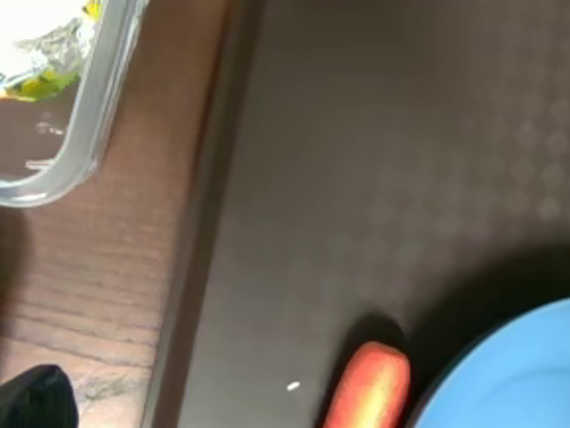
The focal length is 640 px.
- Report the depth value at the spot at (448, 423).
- 0.299 m
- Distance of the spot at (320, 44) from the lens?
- 0.305 m
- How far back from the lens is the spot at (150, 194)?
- 0.295 m
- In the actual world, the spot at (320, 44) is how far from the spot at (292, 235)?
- 0.093 m
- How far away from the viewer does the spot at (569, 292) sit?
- 0.318 m
